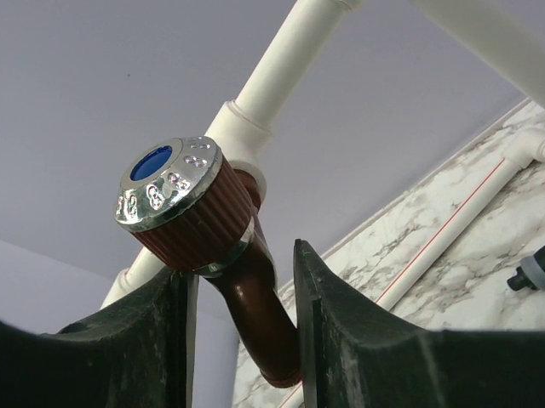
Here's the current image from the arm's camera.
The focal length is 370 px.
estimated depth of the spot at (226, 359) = 95.8 cm.
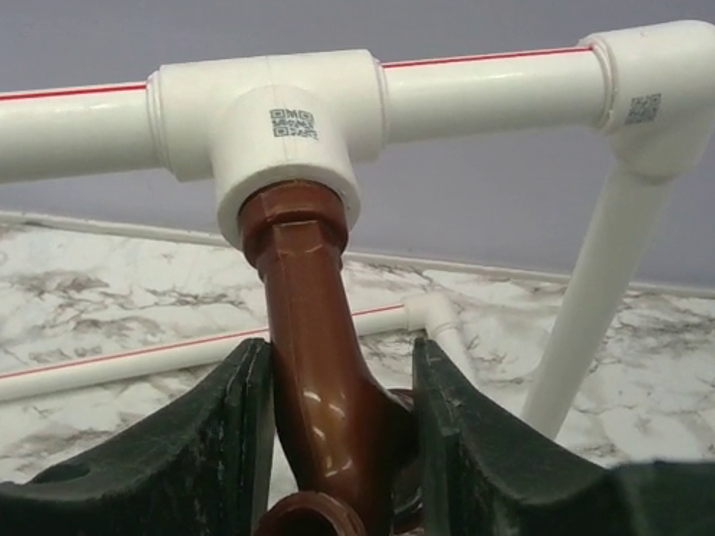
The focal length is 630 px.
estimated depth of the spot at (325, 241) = 14.8 cm.
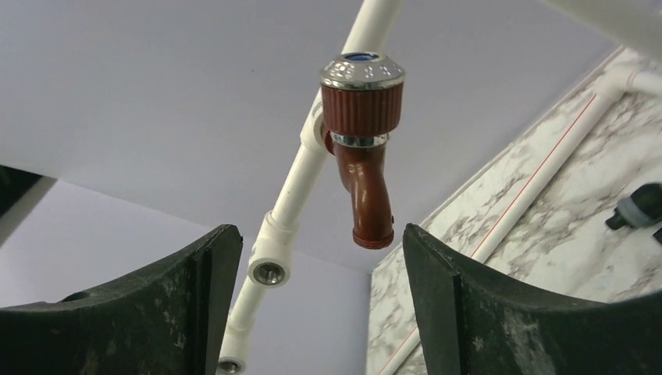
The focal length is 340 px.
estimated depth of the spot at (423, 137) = 66.0 cm.
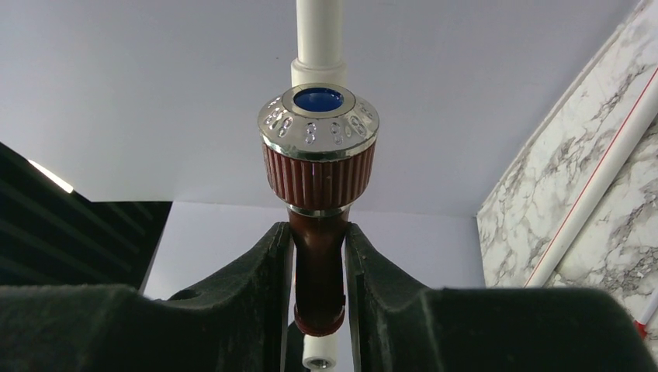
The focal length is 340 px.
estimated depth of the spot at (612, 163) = 43.0 cm.
